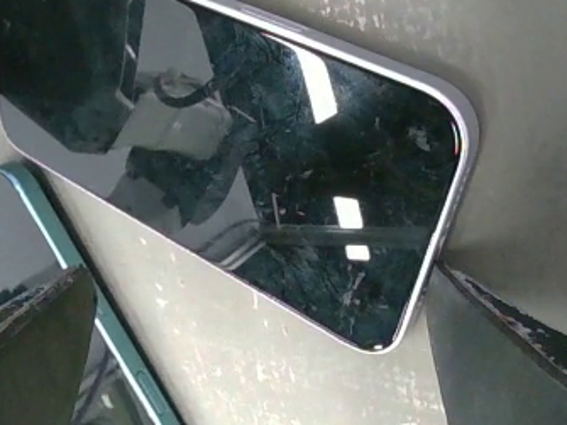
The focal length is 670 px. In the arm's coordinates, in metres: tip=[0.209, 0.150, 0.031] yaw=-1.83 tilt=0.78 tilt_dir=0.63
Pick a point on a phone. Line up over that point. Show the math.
Phone: pixel (229, 168)
Spot straight below the gripper: (303, 251)
Gap right in the image ≈ -0.023 m
Gap up in the image ≈ 0.017 m
Image right, in the arm's axes = (cos(yaw), sin(yaw)) = (cos(-1.83), sin(-1.83)) = (-0.256, -0.967)
Image up, in the arm's axes = (-sin(yaw), cos(yaw)) = (0.967, -0.256)
Move = gap right * image right + gap up * image up = -0.023 * (-0.256, -0.967) + 0.017 * (0.967, -0.256) = (0.022, 0.018) m
Goal = tip + move = (0.209, 0.150) + (0.022, 0.018) = (0.231, 0.168) m
Distance to move = sqrt(0.022^2 + 0.018^2) = 0.028 m
Already lined up (within 0.02 m)? 0.028 >= 0.02, so no
